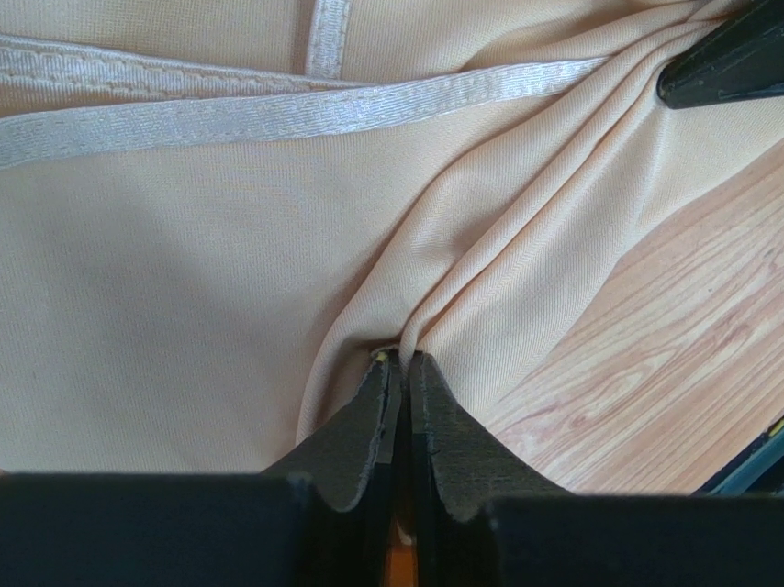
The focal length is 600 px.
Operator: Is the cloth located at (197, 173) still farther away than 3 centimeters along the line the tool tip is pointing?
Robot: Nope.
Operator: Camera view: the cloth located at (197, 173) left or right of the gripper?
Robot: Left.
